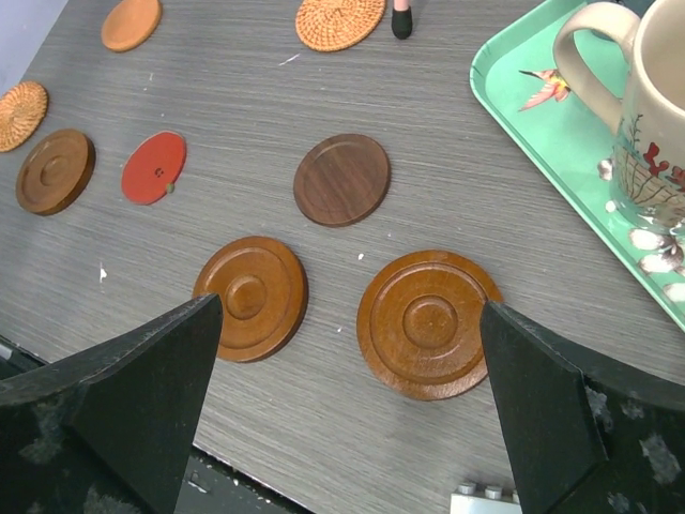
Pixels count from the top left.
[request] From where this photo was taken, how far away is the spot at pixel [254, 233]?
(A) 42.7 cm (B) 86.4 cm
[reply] (A) 42.7 cm
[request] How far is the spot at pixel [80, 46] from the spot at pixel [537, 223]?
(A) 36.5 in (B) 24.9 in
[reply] (B) 24.9 in
